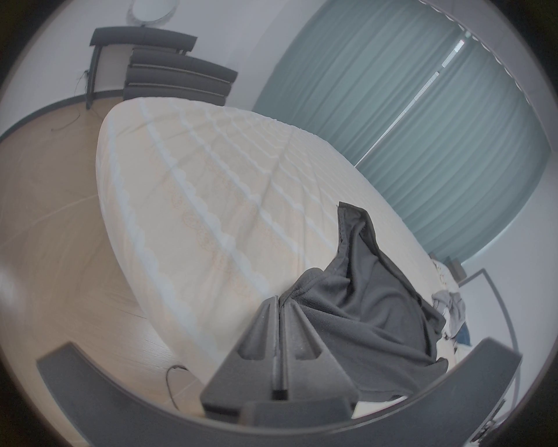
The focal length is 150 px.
<question>Estimate how far from the lens pixel column 316, row 139 is. No need to be exact. Reply in plain English.</question>
<answer>Close to 95 centimetres.</answer>
<question>How far is pixel column 187, row 95 beyond pixel column 275, row 239 as seen from the camera? No need to be exact. Reply in plain English.</question>
<answer>92 centimetres.</answer>
<question>Which has the larger distance to the camera, pixel column 375, row 108 or pixel column 199, row 314? Reply in plain English.</question>
<answer>My answer is pixel column 375, row 108.</answer>
<question>Between pixel column 370, row 303 and pixel column 214, row 120, which is at greater depth? Reply in plain English.</question>
<answer>That's pixel column 214, row 120.</answer>
<question>Could you work out the distance between pixel column 187, row 95 and pixel column 275, row 239? No need to be exact. Reply in plain English.</question>
<answer>I get 188 centimetres.</answer>
<question>What is the true 3D distance from pixel column 375, row 108 to pixel column 214, row 120? No need to be exact. Reply in plain English.</question>
<answer>About 163 centimetres, straight-line.</answer>
